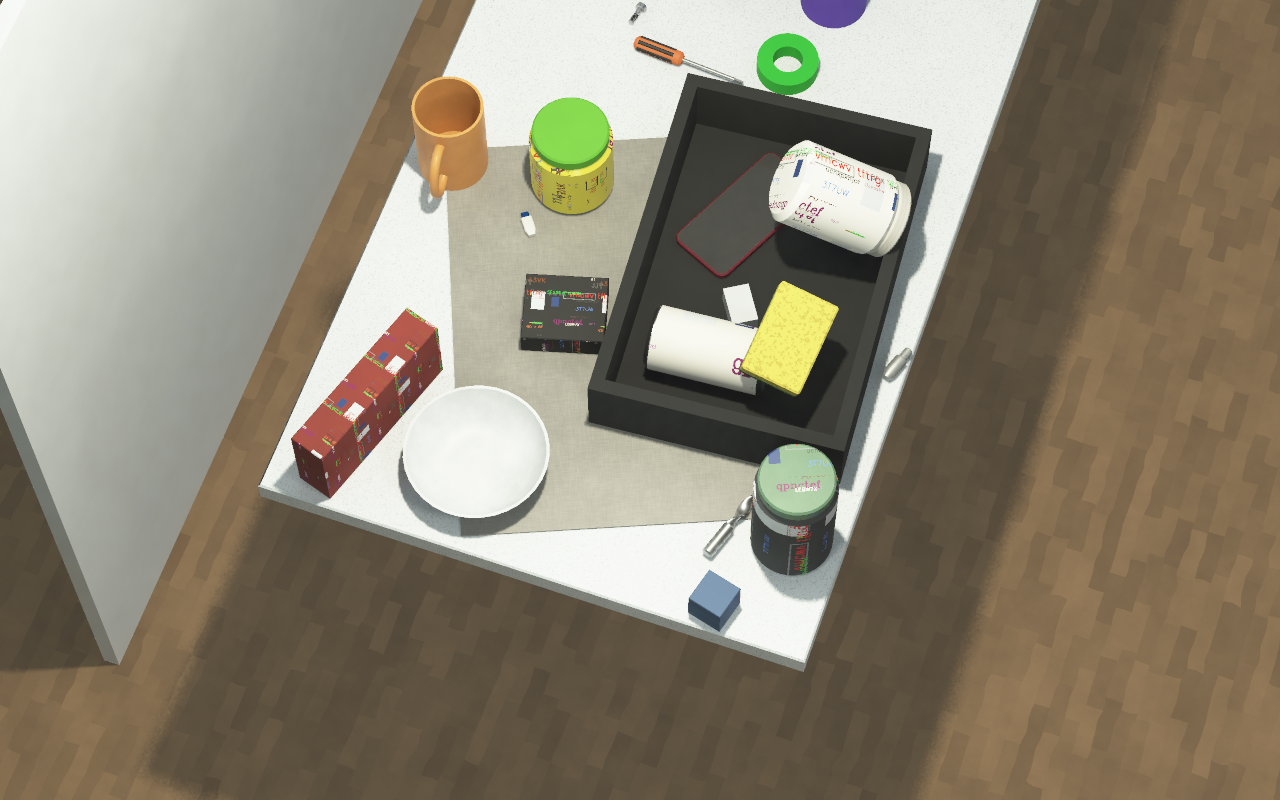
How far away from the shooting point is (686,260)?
3.28 m

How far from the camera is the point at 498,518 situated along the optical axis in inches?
124.23

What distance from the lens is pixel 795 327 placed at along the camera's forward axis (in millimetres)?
3138

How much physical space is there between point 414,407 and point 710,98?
449mm

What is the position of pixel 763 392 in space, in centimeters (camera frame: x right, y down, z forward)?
(12.5, -0.8, 321.4)

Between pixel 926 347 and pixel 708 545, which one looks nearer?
pixel 708 545

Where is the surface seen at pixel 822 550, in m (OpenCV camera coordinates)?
(0.177, 0.146, 3.094)

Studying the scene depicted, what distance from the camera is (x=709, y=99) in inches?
130.21

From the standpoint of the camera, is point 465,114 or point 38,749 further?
point 38,749

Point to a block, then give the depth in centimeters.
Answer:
(714, 600), 307.8 centimeters

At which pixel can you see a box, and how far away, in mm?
[564,313], 3226 mm

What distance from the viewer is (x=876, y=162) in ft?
10.91

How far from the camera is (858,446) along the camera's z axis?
319.2 cm

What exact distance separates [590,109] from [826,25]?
12.49 inches

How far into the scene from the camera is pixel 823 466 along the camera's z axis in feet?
9.92

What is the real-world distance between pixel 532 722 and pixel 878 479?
20.71 inches

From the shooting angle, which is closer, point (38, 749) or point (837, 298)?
point (837, 298)

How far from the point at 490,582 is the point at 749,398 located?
737 millimetres

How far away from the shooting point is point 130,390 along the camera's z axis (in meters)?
3.53
